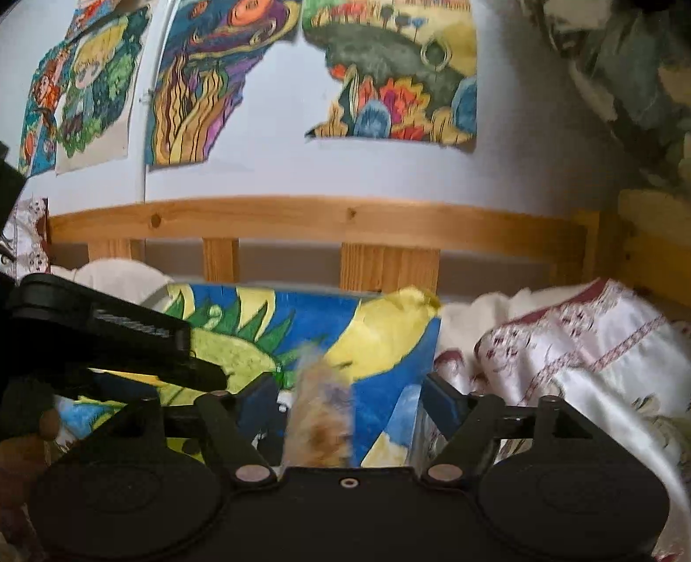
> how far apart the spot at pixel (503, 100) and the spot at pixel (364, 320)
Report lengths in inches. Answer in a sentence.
It's about 14.4 inches.
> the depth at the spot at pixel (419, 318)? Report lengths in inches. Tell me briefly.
Roughly 11.7 inches.
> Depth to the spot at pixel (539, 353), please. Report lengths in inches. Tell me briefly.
Roughly 7.6 inches from the viewpoint.
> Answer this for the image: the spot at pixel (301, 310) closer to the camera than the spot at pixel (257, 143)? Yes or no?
yes
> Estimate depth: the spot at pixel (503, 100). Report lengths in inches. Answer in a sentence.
The spot at pixel (503, 100) sits about 14.9 inches away.
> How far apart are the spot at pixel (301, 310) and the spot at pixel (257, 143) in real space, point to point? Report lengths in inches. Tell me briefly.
Roughly 10.2 inches.
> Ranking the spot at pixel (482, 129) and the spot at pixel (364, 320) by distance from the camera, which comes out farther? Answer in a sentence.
It would be the spot at pixel (482, 129).
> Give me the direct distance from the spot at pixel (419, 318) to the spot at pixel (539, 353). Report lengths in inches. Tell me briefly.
4.9 inches or so.
